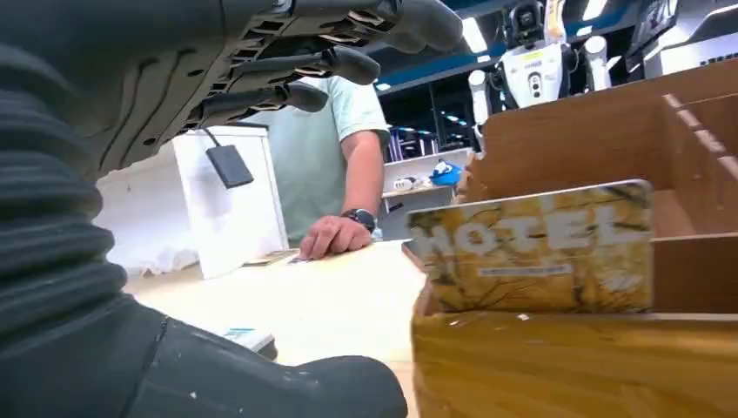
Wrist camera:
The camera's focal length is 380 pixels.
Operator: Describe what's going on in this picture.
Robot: A black robot hand is open above a pale table, beside a brown box with dividers that has a card reading HOTEL standing in it. A person in a light green shirt rests a hand on the table. A white and black humanoid robot stands in the background under ceiling lights.
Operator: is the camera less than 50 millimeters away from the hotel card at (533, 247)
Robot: No.
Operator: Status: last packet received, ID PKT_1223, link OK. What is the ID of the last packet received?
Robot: The last packet received has the ID PKT_1223.
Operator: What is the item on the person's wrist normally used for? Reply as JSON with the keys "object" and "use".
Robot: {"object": "wristwatch", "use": "telling the time"}
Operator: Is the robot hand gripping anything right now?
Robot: No, the black robot hand looks open and doesn't appear to be holding anything.
